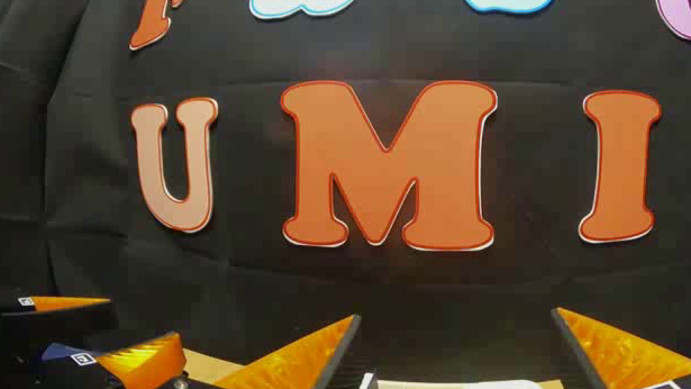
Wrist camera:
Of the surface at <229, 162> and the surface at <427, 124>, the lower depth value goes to the surface at <427, 124>.
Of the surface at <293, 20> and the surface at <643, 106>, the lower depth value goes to the surface at <643, 106>.
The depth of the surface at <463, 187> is 0.55m.
